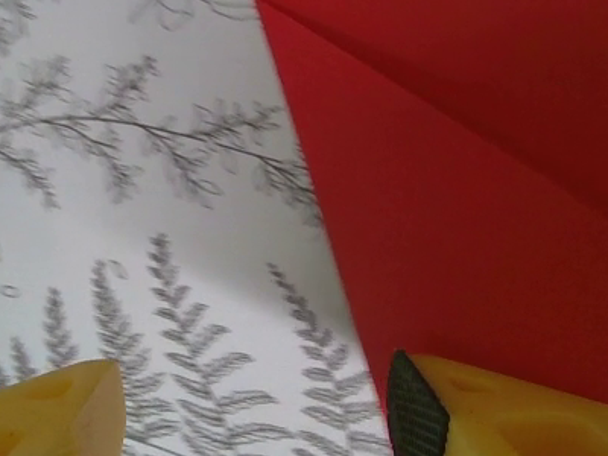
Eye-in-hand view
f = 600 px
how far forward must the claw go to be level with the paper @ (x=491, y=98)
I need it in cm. 2.1 cm
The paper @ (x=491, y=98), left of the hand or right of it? right
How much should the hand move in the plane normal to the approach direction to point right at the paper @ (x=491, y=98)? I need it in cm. right: 3.8 cm and up: 4.0 cm
